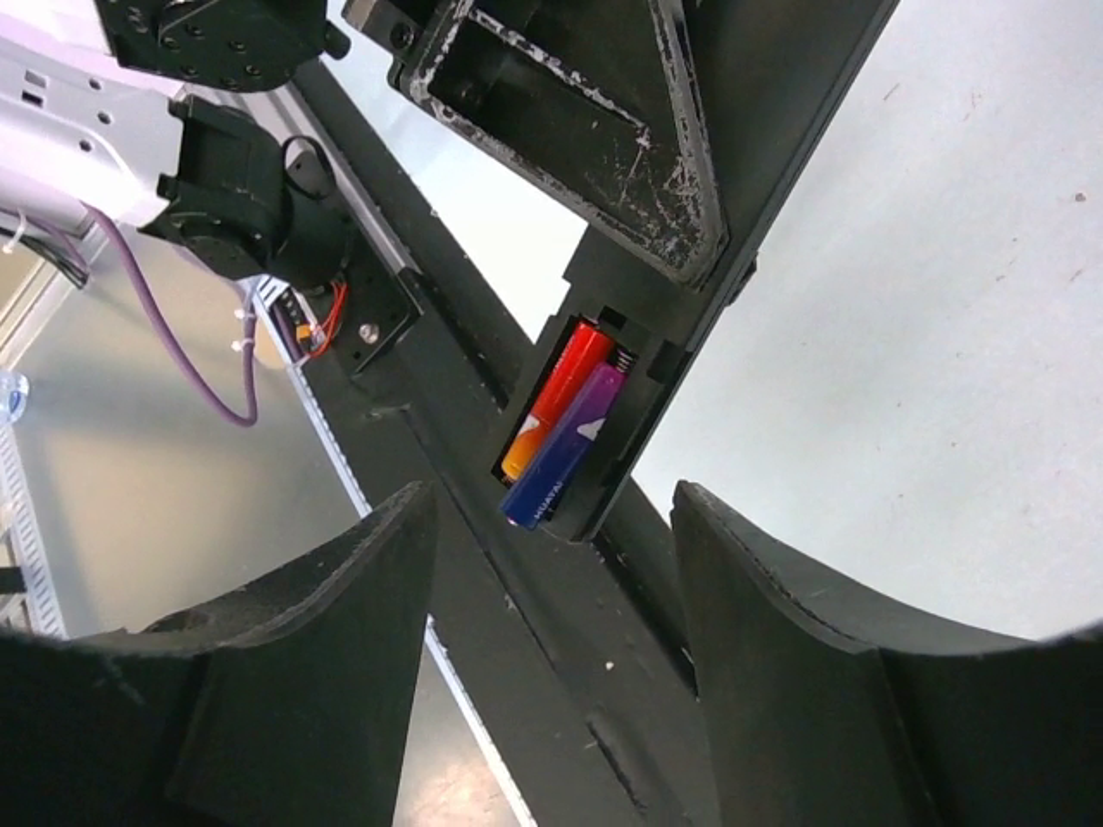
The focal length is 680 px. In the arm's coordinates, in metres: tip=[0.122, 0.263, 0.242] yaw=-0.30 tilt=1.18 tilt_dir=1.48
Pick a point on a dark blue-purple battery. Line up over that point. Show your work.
Dark blue-purple battery: pixel (545, 478)
Spot straight below the gripper: (574, 499)
Offset right in the picture ≈ -0.005 m
Offset up in the picture ≈ 0.005 m
Picture right, in the arm's axes = (cos(yaw), sin(yaw)) = (cos(-0.30), sin(-0.30)) = (0.955, -0.296)
Picture up, in the arm's axes = (-sin(yaw), cos(yaw)) = (0.296, 0.955)
Move = offset right × picture right + offset up × picture up = -0.005 × (0.955, -0.296) + 0.005 × (0.296, 0.955) = (-0.003, 0.006) m
Goal = tip + move = (0.122, 0.263) + (-0.003, 0.006) = (0.119, 0.269) m
Length of the move = √((-0.003)² + 0.006²) = 0.007 m
Already lined up (within 0.02 m)? 0.007 < 0.02, so yes
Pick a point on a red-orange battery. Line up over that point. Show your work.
Red-orange battery: pixel (588, 348)
Spot straight below the gripper: (574, 499)
Offset right in the picture ≈ 0.007 m
Offset up in the picture ≈ 0.034 m
Picture right, in the arm's axes = (cos(yaw), sin(yaw)) = (cos(-0.30), sin(-0.30)) = (0.955, -0.296)
Picture up, in the arm's axes = (-sin(yaw), cos(yaw)) = (0.296, 0.955)
Move = offset right × picture right + offset up × picture up = 0.007 × (0.955, -0.296) + 0.034 × (0.296, 0.955) = (0.017, 0.030) m
Goal = tip + move = (0.122, 0.263) + (0.017, 0.030) = (0.139, 0.293) m
Length of the move = √(0.017² + 0.030²) = 0.034 m
Already lined up (within 0.02 m)? 0.034 ≥ 0.02, so no
